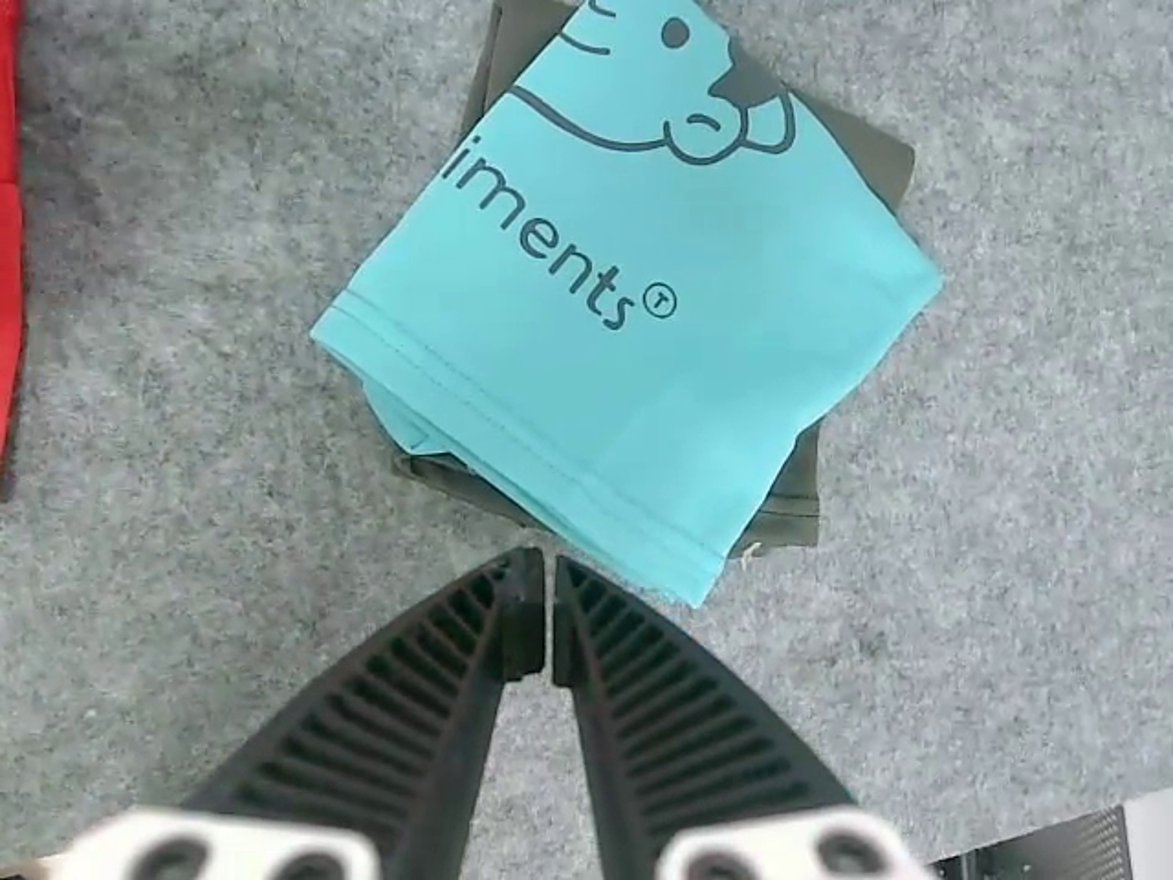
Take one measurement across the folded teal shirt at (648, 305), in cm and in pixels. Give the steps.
Physical size ~ 13.8 cm
Edges: (456, 149), (801, 430)
Apparent size = sqrt((801 - 456)**2 + (430 - 149)**2) = 445 px
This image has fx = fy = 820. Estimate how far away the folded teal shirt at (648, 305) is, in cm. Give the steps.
Depth = focal length * physical size / apparent size = 820 * 13.8 / 445 = 25.4 cm
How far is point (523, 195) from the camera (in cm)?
25.5
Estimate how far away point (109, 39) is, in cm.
25.4
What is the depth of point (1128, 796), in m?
0.376
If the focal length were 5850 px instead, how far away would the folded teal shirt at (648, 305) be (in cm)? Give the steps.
Depth = focal length * physical size / apparent size = 5850 * 13.8 / 445 = 181.4 cm
